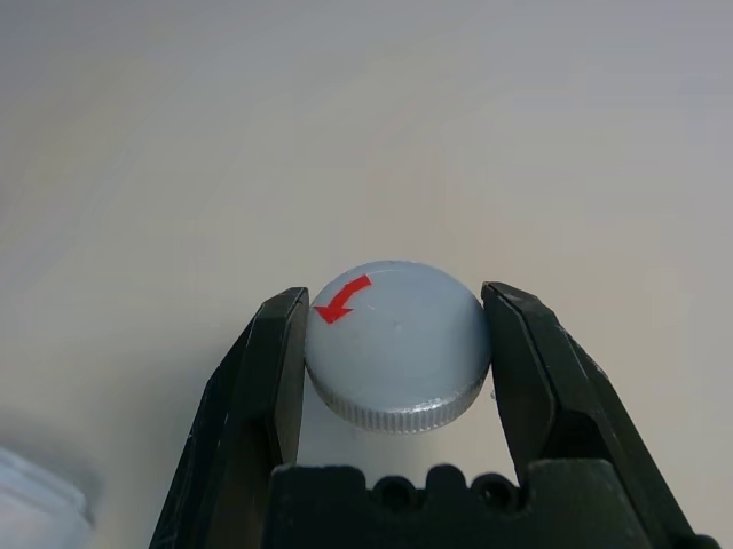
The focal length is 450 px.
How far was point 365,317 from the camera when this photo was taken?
11.7 cm

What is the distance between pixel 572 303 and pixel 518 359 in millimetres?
136

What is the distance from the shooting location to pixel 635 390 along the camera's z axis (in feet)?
0.602

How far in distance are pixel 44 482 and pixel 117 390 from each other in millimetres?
42

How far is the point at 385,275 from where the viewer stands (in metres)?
0.127

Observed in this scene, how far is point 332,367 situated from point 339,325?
1.1cm

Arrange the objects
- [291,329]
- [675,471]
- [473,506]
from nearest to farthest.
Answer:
[473,506]
[291,329]
[675,471]

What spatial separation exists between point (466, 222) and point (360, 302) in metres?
0.160

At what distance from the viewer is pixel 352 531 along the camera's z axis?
0.182ft

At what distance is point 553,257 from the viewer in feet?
0.781

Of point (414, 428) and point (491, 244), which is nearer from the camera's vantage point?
point (414, 428)

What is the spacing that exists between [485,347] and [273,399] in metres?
0.060

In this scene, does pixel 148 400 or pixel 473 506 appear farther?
pixel 148 400

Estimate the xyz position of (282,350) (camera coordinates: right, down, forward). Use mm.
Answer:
(-16, 15, 90)

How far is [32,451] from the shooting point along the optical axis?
0.187m

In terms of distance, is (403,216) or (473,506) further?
(403,216)

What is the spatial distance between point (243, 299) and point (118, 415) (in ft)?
0.256

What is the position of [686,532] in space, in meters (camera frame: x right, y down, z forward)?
(0.044, 0.035, 0.060)

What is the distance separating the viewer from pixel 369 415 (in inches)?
4.12

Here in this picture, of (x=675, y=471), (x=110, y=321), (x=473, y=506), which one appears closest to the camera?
(x=473, y=506)

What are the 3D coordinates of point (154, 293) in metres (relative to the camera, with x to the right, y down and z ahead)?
(-0.113, 0.011, 0.245)

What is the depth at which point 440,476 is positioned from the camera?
2.41 inches

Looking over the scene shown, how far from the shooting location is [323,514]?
0.057 metres
